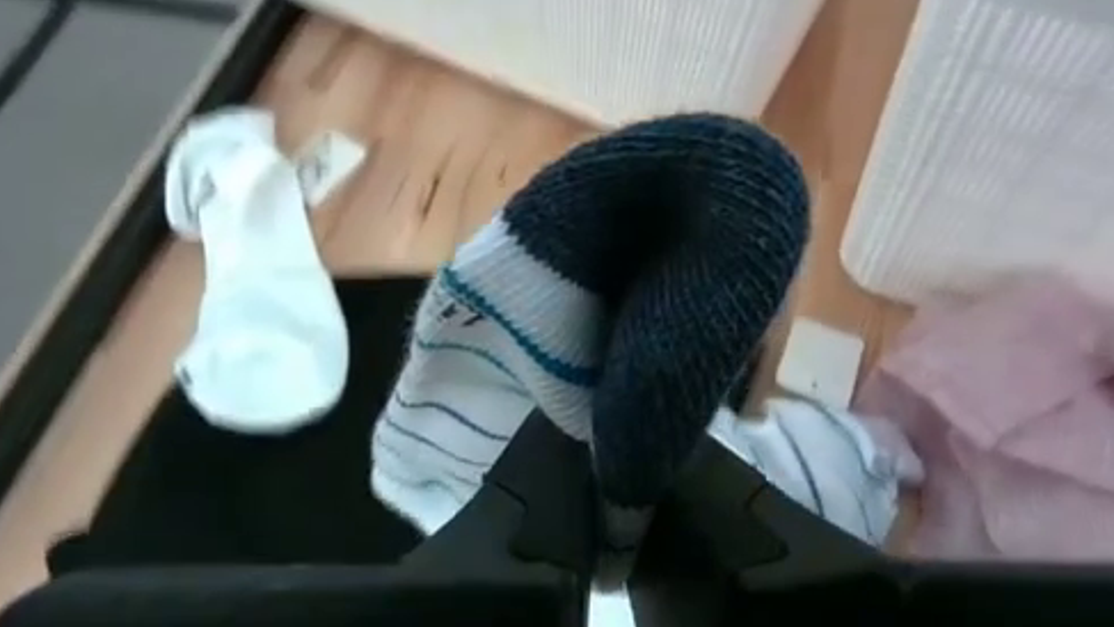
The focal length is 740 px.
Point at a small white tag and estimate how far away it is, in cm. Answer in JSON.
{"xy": [820, 355], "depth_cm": 36.0}
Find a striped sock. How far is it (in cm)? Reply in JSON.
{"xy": [602, 303], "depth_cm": 8.6}
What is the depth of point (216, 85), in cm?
47.1
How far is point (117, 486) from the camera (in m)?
0.333
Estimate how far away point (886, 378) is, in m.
0.321
